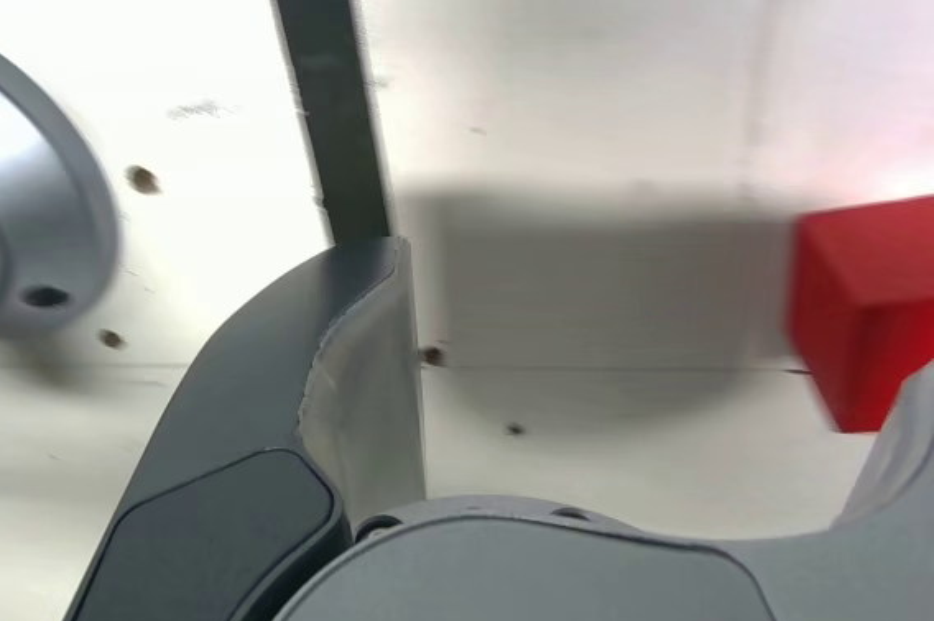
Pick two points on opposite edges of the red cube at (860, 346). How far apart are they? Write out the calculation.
Real size ≈ 5.4 cm
Edge pixels: (860, 207), (860, 431)
Apparent size = 431 - 207 = 224 px
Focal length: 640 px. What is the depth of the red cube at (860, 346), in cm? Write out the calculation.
Distance from the camera = focal length × real size / apparent size = 640 × 5.4 / 224 = 15.4 cm
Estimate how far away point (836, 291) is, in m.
0.144
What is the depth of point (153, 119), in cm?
17.5
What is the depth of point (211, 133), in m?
0.175
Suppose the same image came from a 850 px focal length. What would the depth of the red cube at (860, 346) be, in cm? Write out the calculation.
Distance from the camera = focal length × real size / apparent size = 850 × 5.4 / 224 = 20.5 cm
